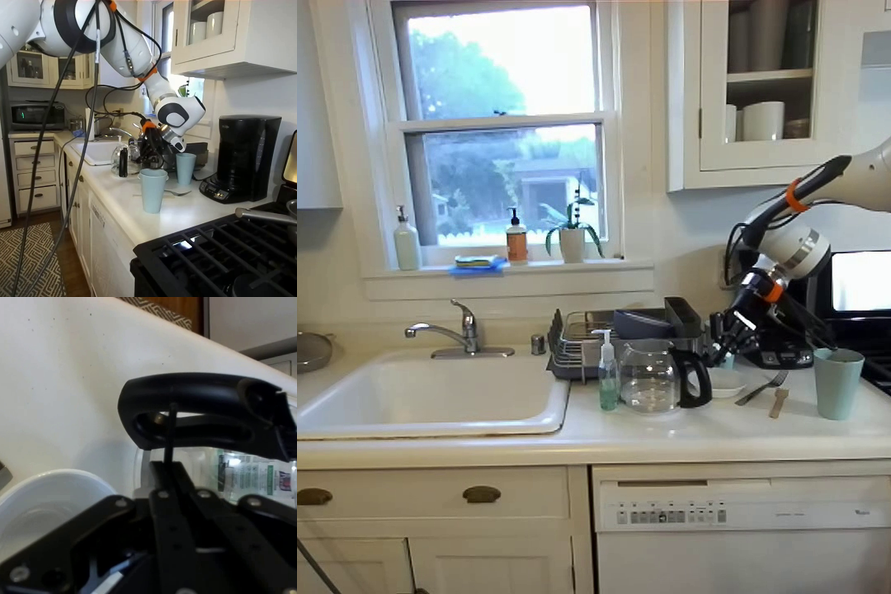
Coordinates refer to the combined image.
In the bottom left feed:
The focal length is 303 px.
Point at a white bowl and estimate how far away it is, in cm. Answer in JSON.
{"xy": [23, 524], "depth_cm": 21.2}
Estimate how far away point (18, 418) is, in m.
0.21
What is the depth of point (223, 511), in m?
0.11
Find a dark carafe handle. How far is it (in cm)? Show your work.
Location: (200, 394)
Opposite edges: (117, 406), (293, 421)
Size in pixels = √((293 - 117)² + (421 - 406)²) = 177 px
Physical size ≈ 11.9 cm
Depth = focal length × physical size / size in pixels = 303 × 11.9 / 177 = 20.4 cm
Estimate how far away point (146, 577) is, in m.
0.09
